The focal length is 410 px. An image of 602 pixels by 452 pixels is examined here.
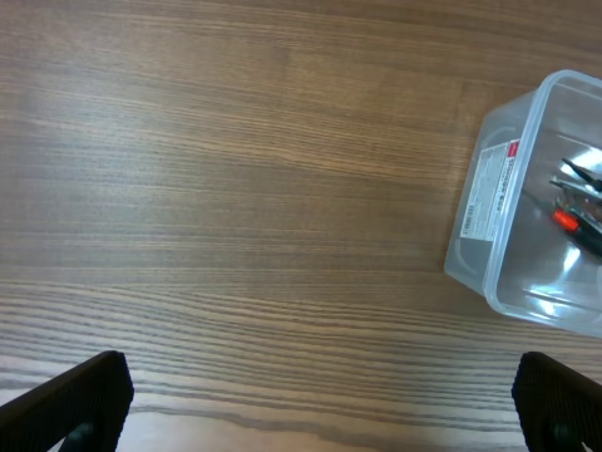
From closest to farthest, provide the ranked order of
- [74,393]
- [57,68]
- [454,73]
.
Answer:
[74,393]
[57,68]
[454,73]

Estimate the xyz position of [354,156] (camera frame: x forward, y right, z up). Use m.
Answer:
(0.368, 0.049, 0.063)

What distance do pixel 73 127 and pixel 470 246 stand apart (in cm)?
34.4

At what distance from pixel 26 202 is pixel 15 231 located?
26 mm

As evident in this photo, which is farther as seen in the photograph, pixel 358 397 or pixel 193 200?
pixel 358 397

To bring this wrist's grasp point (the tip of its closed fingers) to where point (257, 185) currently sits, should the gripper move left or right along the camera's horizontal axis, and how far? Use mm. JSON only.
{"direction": "left", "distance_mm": 42}

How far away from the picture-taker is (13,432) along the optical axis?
0.064 meters

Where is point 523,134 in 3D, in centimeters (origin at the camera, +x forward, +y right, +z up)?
(28.3, 16.1, 6.6)

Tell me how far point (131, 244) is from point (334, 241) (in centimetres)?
17.6

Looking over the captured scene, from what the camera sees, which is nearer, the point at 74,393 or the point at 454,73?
the point at 74,393

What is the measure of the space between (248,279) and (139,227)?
102 millimetres

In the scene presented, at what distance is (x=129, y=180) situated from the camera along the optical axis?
35.1 cm

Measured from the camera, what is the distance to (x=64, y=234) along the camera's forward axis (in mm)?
349

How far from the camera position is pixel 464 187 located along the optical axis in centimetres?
37.9

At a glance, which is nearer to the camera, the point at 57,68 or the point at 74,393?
the point at 74,393

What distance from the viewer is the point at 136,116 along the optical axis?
1.140ft

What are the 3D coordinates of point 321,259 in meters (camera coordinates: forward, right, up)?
(0.373, 0.019, -0.030)

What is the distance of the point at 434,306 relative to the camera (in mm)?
388

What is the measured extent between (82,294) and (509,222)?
34.9cm

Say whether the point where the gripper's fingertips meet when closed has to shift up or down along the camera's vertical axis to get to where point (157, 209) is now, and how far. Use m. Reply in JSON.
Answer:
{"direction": "up", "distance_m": 0.049}

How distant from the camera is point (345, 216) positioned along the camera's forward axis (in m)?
0.372

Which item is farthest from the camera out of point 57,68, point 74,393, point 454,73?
point 454,73

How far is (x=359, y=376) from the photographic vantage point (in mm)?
386

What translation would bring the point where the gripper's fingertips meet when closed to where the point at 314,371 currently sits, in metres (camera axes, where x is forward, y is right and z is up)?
(0.286, 0.008, -0.102)

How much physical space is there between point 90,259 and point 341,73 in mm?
269

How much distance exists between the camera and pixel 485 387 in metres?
0.401

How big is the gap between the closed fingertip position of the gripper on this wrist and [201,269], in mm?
283
